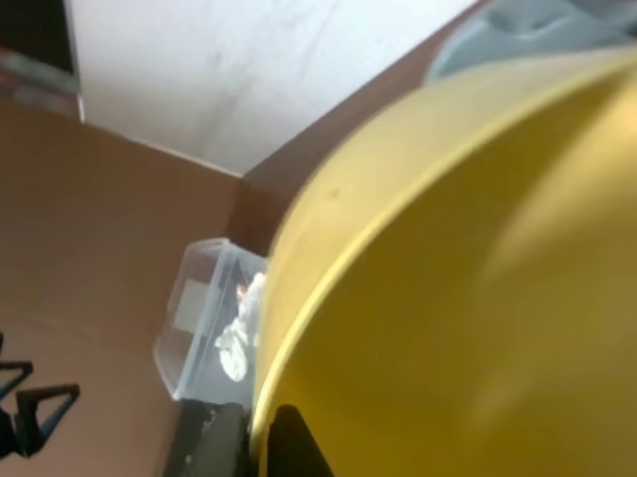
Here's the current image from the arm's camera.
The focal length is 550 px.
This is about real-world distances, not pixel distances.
(1) How far is the spot at pixel (238, 82) from the spot at pixel (212, 5)? Roughly is fine.
Solution: About 17 centimetres
(2) How far is the spot at pixel (14, 98) from the spot at pixel (85, 476)? Roughly is fine.
Solution: About 79 centimetres
(3) How far is the spot at pixel (83, 420) from the spot at pixel (119, 207)? Roughly is fine.
Solution: About 44 centimetres
(4) What's farther from the viewpoint: the spot at pixel (238, 82) or the spot at pixel (119, 207)?
Solution: The spot at pixel (119, 207)
